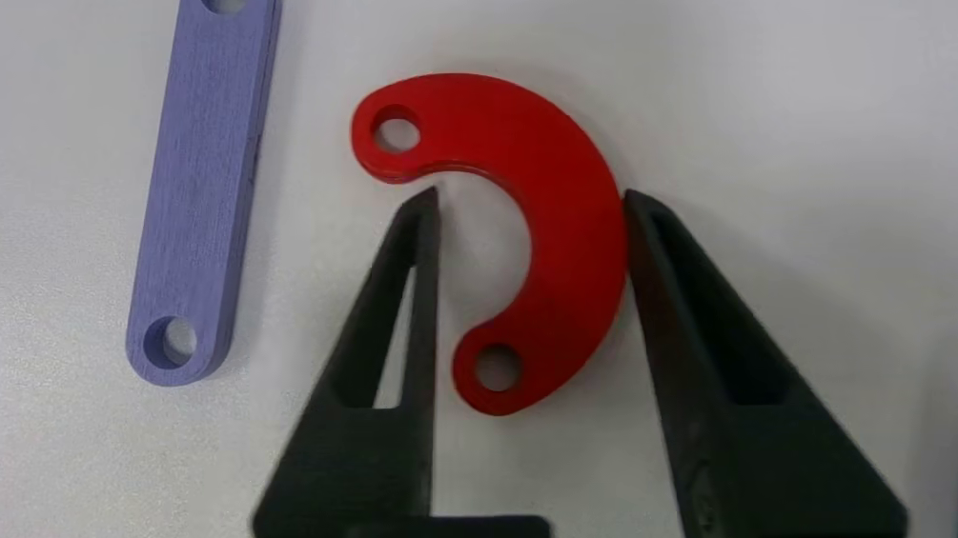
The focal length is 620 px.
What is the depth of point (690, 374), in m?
0.085
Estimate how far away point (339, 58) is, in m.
0.132
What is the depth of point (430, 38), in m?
0.133
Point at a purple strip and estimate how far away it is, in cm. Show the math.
Location: (204, 169)
Endpoints: (154, 162), (255, 178)
Apparent span = sqrt((255 - 154)^2 + (178 - 162)^2) = 102 px
Real span: about 2.0 cm
Depth = focal length * real span / apparent span = 620 * 2.0 / 102 = 12.2 cm
